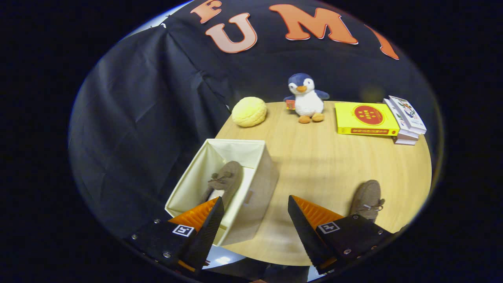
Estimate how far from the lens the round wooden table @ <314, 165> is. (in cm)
About 36.9 cm
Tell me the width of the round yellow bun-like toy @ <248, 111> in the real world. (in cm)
About 15.2 cm
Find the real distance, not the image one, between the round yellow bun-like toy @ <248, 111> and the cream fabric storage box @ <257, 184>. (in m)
About 0.373 m
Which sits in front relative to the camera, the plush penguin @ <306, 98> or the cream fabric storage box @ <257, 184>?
The cream fabric storage box
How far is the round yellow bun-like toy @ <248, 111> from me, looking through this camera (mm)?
About 517 mm
